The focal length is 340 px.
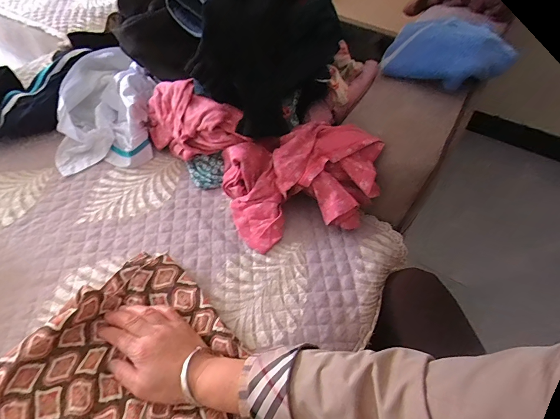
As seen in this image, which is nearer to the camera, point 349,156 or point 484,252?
point 349,156

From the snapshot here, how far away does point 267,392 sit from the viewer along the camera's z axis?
0.342 m

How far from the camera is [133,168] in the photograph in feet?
2.115

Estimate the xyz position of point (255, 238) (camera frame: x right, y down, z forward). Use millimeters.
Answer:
(-39, 47, 541)

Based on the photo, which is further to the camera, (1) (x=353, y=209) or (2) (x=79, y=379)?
(1) (x=353, y=209)

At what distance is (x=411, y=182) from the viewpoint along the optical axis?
1.875ft

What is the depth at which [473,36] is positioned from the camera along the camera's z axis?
607 mm

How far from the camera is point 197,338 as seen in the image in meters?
0.435

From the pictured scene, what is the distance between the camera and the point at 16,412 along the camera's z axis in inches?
14.37

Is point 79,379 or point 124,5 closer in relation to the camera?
point 79,379

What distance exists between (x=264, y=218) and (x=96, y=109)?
433 mm

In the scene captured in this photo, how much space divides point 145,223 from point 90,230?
0.284 ft

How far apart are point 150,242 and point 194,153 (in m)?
0.181

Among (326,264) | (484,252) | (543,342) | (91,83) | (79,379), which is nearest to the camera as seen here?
(79,379)

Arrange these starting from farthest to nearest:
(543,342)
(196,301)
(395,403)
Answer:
(543,342) > (196,301) > (395,403)

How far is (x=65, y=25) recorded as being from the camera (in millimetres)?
1065

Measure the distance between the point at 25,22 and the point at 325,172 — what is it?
1150 millimetres

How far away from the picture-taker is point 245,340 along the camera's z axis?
45.0 centimetres

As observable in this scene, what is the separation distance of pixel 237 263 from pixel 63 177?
375 mm

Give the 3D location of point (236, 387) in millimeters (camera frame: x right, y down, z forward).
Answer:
(-46, 190, 360)

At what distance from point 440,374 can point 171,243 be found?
1.331 ft

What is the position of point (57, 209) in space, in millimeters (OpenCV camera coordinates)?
(-380, -1, 576)

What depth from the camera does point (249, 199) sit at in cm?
57.0
